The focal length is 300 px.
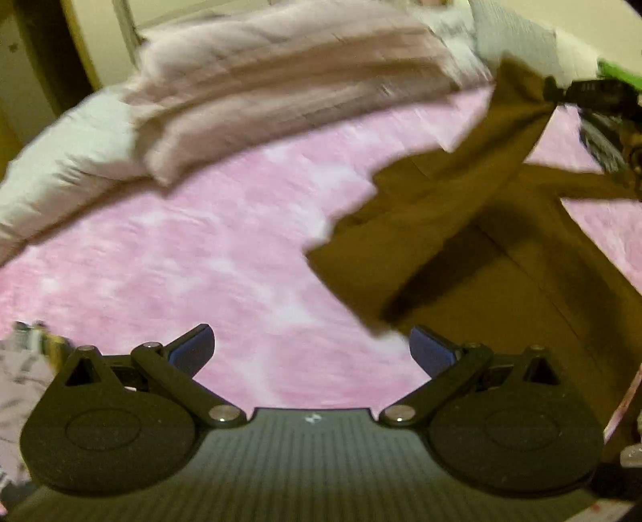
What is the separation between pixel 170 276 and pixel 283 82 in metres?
0.422

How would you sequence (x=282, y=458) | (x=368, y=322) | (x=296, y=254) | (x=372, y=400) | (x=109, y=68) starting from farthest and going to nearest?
(x=109, y=68), (x=296, y=254), (x=368, y=322), (x=372, y=400), (x=282, y=458)

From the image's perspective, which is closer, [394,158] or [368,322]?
[368,322]

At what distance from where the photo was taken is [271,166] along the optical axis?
556 millimetres

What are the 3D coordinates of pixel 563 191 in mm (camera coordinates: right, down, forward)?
(529, -136, 458)

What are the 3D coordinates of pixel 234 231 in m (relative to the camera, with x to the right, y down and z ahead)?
(-0.129, -0.039, 0.470)

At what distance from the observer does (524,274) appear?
14.47 inches

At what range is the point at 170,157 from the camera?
1.610ft

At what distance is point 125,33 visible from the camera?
1181mm

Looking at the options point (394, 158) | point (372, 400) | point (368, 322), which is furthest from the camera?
point (394, 158)

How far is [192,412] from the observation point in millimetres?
62

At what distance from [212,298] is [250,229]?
0.130 metres

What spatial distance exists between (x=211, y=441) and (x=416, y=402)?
0.162ft

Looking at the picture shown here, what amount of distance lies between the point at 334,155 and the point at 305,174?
0.078 m

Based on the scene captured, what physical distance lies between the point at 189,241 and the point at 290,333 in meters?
0.238

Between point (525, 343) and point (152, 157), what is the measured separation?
0.685 m

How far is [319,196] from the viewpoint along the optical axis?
50.1cm

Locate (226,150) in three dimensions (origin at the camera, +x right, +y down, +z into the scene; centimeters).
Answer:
(-17.8, -21.5, 56.7)

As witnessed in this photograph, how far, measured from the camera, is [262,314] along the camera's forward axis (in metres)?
0.382

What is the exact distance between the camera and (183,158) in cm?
51.4

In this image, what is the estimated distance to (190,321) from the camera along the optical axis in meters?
0.381

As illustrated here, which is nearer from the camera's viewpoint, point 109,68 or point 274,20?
point 274,20

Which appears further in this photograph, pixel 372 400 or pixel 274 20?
pixel 274 20
